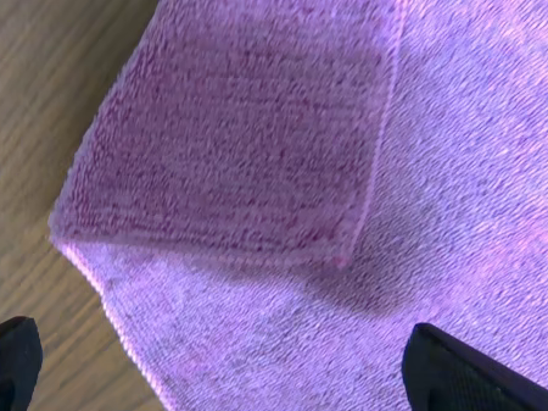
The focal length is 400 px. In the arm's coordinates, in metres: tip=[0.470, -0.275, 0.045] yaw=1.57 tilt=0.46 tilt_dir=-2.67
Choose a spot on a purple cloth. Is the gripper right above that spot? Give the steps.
Purple cloth: at (268, 340)
Where the gripper would land: (243, 292)
Offset right in the picture: about 0.009 m
Offset up in the picture: about -0.017 m
Picture right, in the arm's axes = (cos(yaw), sin(yaw)) = (cos(1.57), sin(1.57)) = (0.001, 1.000)
Picture up, in the arm's axes = (-sin(yaw), cos(yaw)) = (-1.000, 0.001)
Move = offset right * picture right + offset up * picture up = 0.009 * (0.001, 1.000) + (-0.017) * (-1.000, 0.001) = (0.017, 0.009) m
Goal = tip + move = (0.470, -0.275) + (0.017, 0.009) = (0.487, -0.266) m
Length of the move = sqrt(0.017^2 + 0.009^2) = 0.019 m
Lined up (within 0.02 m)? 0.019 < 0.02, so yes
